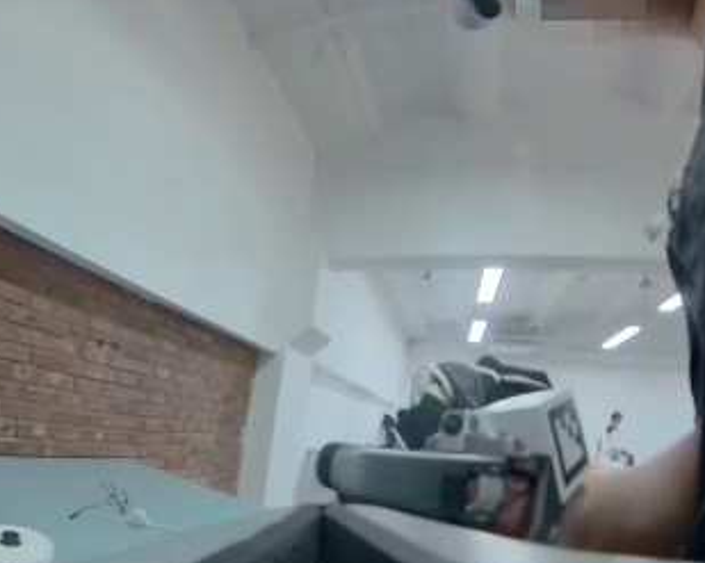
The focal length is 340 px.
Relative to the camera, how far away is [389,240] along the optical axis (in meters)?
2.268

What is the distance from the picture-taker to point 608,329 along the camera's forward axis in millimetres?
5079

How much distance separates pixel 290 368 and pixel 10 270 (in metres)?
1.635

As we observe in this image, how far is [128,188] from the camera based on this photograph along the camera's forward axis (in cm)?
106.3

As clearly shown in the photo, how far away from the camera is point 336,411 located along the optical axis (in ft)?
11.243

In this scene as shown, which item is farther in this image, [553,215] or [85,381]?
[553,215]

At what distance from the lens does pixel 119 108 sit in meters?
1.015

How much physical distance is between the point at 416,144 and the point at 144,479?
102.78 inches

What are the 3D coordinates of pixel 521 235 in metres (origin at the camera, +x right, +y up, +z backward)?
(1.037, 0.295, -2.076)

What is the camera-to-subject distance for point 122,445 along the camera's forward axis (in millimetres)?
1048

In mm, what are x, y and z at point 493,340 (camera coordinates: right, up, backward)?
(2460, -973, -5782)

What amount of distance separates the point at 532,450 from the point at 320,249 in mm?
2207

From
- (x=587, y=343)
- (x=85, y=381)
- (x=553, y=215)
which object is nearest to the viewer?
(x=85, y=381)

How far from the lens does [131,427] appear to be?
1.107 metres

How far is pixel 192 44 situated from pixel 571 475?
1.921m

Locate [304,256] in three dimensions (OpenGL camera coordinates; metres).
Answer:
(-0.317, 0.173, -2.304)

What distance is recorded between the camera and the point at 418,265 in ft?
7.513

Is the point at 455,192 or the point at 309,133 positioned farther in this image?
the point at 309,133

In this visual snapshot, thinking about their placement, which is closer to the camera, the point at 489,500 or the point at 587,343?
the point at 489,500

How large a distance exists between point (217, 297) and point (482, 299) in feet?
12.155

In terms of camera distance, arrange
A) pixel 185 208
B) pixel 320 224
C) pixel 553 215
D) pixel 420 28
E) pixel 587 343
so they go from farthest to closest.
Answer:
pixel 587 343, pixel 320 224, pixel 553 215, pixel 420 28, pixel 185 208

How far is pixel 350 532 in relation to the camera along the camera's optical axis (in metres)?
0.083

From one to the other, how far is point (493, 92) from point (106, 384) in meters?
2.736
